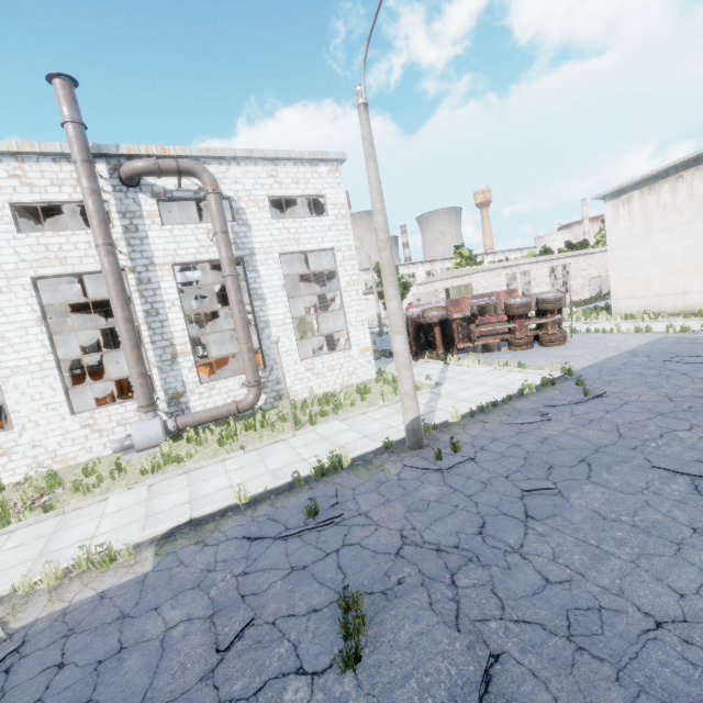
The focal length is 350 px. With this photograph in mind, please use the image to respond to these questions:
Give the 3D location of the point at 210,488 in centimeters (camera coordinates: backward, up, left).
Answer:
(-916, -357, 368)

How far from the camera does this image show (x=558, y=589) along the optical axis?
4.53m

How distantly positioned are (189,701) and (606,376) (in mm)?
14080

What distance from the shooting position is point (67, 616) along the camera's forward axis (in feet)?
18.2

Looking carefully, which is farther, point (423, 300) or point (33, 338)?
point (423, 300)

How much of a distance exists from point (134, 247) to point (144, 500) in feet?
31.5

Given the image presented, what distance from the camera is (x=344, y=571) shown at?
18.0ft

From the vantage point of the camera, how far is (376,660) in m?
4.02

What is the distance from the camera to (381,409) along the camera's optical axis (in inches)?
520

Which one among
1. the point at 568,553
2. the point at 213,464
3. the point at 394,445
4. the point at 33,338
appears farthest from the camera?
the point at 33,338

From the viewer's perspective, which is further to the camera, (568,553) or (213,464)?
(213,464)

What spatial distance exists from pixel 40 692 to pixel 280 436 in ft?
25.0

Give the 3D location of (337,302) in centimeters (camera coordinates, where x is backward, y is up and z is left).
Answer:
(-2041, 284, 80)

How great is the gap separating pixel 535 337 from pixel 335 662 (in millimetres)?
19712

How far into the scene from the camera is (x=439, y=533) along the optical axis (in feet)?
19.5

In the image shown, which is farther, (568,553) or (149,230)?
(149,230)

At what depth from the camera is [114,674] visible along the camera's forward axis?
4434 mm

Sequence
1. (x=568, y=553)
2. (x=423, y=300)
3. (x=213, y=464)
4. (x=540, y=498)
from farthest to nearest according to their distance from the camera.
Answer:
(x=423, y=300)
(x=213, y=464)
(x=540, y=498)
(x=568, y=553)

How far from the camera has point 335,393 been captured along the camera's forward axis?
15000 millimetres

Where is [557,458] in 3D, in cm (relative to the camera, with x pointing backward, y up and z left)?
(-763, -232, -447)

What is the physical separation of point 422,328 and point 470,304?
9.69ft

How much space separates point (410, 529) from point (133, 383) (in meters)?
11.4

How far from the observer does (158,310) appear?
1412cm
